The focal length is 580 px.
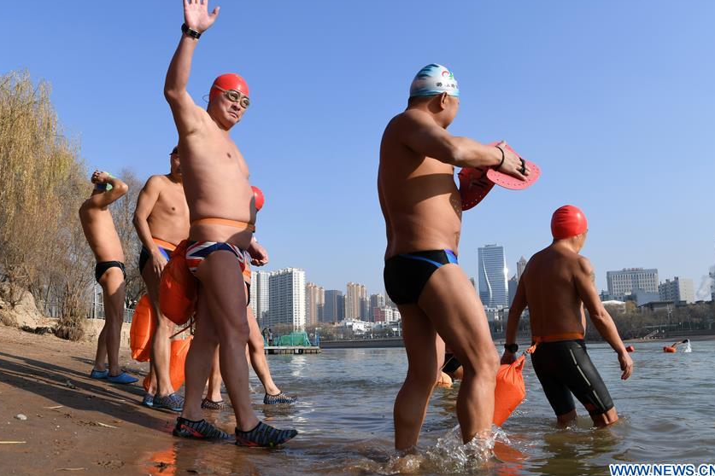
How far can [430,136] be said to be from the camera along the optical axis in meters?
2.85

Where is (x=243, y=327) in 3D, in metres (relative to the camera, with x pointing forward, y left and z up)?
(3.69, 0.72, -0.57)

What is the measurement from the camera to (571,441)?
3.82 meters

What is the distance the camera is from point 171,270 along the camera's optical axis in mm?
3827

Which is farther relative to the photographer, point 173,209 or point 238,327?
point 173,209

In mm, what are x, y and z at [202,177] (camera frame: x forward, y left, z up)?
(3749, 996, 388)

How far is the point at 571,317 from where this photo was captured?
175 inches

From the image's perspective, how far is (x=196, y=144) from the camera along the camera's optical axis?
374cm

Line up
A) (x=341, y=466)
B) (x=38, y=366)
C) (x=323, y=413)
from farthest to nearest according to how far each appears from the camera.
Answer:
(x=38, y=366)
(x=323, y=413)
(x=341, y=466)

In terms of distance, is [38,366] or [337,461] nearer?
[337,461]

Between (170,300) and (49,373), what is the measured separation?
132 inches

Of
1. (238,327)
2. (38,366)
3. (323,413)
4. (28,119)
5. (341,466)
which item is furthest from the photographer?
(28,119)

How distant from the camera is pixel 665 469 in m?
3.04

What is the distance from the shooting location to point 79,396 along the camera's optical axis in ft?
15.8

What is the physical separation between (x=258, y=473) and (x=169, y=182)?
11.2ft

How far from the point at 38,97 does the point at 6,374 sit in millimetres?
19234

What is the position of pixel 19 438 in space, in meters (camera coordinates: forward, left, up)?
(2.93, 1.70, -1.01)

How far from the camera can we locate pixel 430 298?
9.43 feet

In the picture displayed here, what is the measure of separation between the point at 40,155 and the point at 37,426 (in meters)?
20.6

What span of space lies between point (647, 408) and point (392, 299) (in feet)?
12.3

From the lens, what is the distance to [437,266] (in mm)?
2887

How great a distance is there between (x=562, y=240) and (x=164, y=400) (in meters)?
3.58
